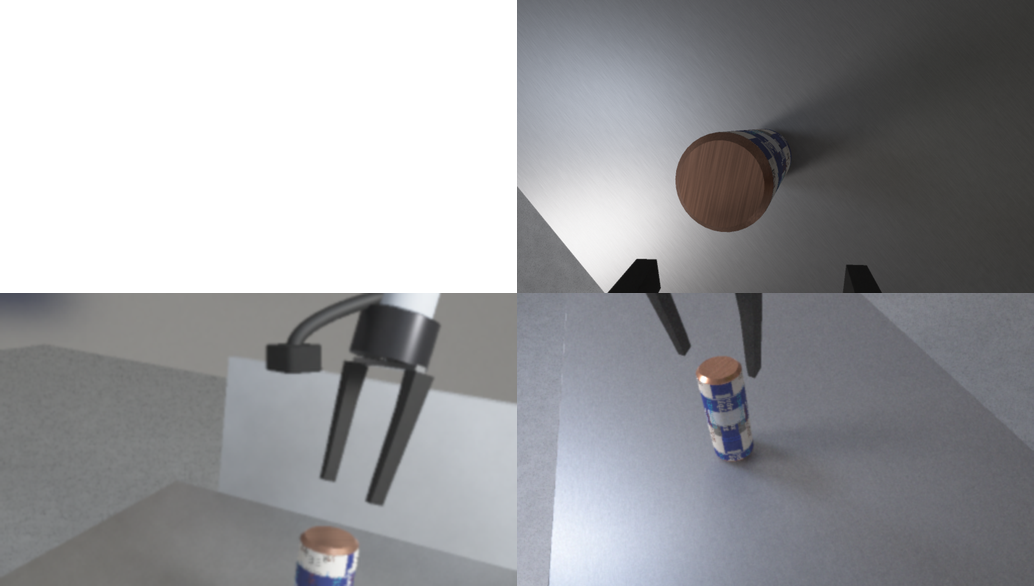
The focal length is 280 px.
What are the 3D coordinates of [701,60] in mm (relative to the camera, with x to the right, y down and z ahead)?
(-73, -84, 278)

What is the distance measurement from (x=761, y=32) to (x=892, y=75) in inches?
5.03

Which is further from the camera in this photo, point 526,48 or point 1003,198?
point 526,48

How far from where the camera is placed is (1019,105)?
0.24m

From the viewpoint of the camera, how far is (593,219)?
30.6cm

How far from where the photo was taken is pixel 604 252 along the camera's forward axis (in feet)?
1.01

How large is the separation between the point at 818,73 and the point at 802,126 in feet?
0.17

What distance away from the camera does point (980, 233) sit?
0.840ft

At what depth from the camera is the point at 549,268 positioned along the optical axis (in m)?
1.22

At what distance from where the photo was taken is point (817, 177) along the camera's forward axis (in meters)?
0.27

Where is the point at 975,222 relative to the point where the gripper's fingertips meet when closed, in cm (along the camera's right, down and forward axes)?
(19.1, 1.7, 14.4)

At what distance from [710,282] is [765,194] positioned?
20.2cm

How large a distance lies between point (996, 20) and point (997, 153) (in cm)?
11.4

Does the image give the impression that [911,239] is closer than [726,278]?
Yes

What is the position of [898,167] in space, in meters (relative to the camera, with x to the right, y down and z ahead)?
(0.114, 0.019, 0.261)

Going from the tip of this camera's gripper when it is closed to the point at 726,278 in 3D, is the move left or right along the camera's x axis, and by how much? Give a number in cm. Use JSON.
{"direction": "left", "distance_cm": 4.1}

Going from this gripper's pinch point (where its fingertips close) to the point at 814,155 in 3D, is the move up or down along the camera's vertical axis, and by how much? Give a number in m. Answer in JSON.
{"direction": "up", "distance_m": 0.042}

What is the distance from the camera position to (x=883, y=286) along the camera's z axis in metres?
0.27

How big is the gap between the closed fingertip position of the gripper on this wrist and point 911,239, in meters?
0.21

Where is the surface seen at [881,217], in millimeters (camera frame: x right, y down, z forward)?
(100, 67, 267)

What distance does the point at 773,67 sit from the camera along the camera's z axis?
269 mm

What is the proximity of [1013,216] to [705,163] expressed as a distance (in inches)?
10.79

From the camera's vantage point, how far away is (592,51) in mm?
292

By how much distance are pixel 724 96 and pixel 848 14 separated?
0.14 meters
